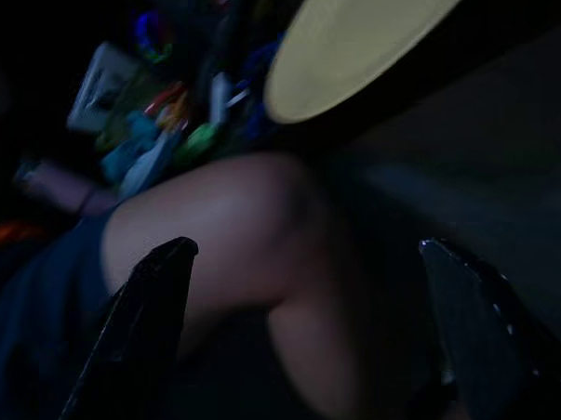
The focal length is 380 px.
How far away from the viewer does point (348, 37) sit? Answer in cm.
About 27 cm from the camera.
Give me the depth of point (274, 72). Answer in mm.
About 320 mm.
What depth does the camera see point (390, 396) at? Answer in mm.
It's about 380 mm away.
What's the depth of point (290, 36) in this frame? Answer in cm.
Its depth is about 33 cm.
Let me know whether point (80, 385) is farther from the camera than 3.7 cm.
Yes.
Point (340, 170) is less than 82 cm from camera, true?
Yes.
